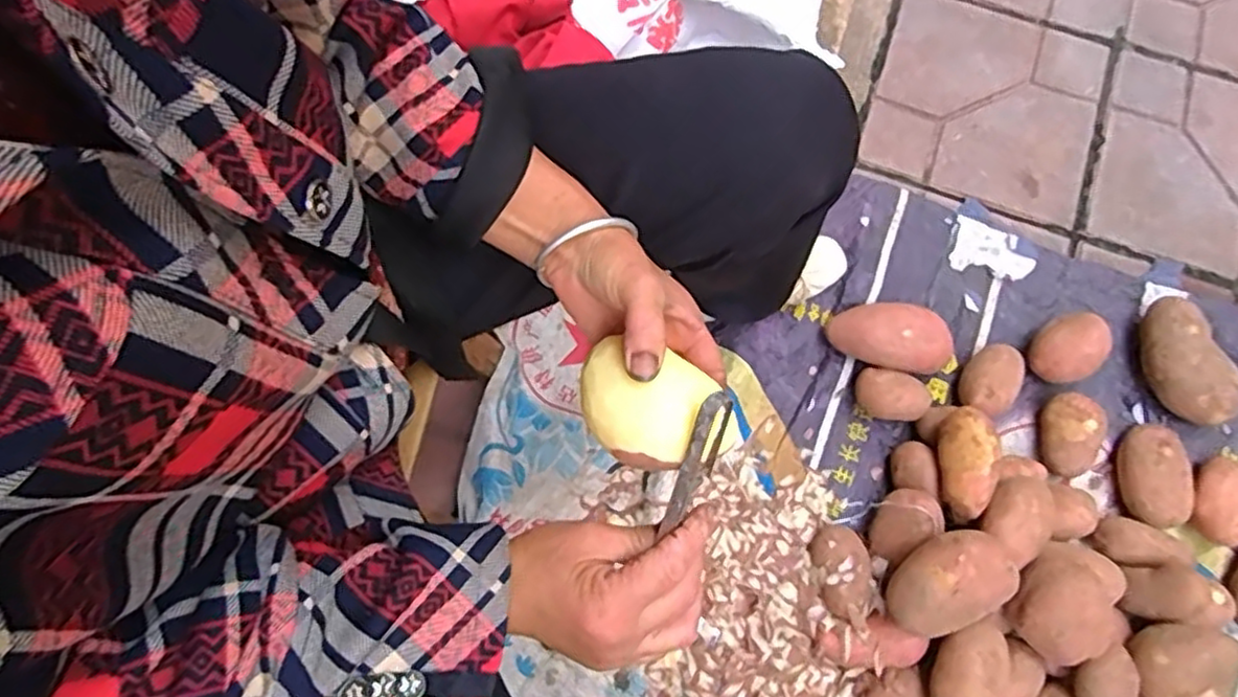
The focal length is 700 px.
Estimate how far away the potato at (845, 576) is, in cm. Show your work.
Edges: (831, 524), (860, 630)
Physical span ~ 11.9 cm
Span in pixels = sqrt((860 - 831)**2 + (630 - 524)**2) = 110 px
Depth = focal length * physical span / span in pixels = 700 * 11.9 / 110 = 75.7 cm
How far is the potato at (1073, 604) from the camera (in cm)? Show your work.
Edges: (1102, 555), (1047, 664)
Physical span ~ 12.3 cm
Span in pixels = sqrt((1102 - 1047)**2 + (664 - 555)**2) = 122 px
Depth = focal length * physical span / span in pixels = 700 * 12.3 / 122 = 70.6 cm
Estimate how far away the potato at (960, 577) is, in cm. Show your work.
Edges: (888, 614), (1008, 551)
Physical span ~ 13.4 cm
Span in pixels = sqrt((1008 - 888)**2 + (614 - 551)**2) = 136 px
Depth = focal length * physical span / span in pixels = 700 * 13.4 / 136 = 69.0 cm
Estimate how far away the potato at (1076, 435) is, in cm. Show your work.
Edges: (1071, 391), (1071, 478)
Physical span ~ 10.0 cm
Span in pixels = 478 - 391 = 87 px
Depth = focal length * physical span / span in pixels = 700 * 10.0 / 87 = 80.5 cm
